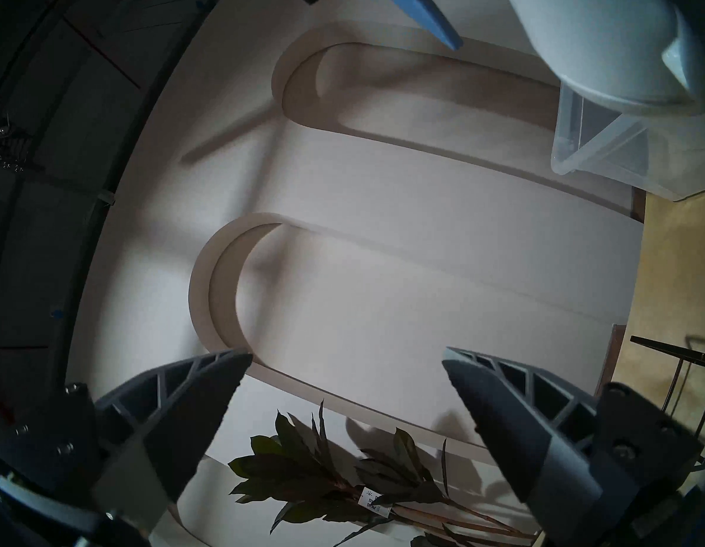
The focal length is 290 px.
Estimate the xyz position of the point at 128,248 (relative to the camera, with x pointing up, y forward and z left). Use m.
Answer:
(0.144, 1.540, 1.323)

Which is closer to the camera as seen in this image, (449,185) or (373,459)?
(373,459)

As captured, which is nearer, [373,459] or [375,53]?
[373,459]

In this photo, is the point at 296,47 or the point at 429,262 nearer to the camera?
the point at 429,262

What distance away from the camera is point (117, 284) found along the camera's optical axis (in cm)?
152.3

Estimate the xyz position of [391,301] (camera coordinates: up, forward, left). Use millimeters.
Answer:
(-142, 1474, -201)

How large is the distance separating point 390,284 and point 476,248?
1.489ft

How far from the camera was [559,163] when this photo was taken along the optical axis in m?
0.395

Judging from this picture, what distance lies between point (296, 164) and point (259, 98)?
0.519m

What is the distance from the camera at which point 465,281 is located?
1429 millimetres

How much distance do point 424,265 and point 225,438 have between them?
1323mm

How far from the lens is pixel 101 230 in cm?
163.1

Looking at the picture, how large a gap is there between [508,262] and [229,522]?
2115 mm

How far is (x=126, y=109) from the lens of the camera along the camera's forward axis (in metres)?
2.055

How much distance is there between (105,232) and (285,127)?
1.301 m

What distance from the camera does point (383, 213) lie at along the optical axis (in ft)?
4.447

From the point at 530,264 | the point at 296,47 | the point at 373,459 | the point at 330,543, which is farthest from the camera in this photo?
the point at 296,47

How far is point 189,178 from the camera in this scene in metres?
1.537

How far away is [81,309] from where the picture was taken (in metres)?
1.550

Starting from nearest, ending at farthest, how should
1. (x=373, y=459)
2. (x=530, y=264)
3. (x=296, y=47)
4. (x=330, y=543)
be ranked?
(x=373, y=459) → (x=530, y=264) → (x=330, y=543) → (x=296, y=47)

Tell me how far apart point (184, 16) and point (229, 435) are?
11.257 feet

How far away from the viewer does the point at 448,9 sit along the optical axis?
56.70 inches

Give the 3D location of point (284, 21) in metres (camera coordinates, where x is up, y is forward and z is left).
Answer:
(1.620, 1.600, 0.435)
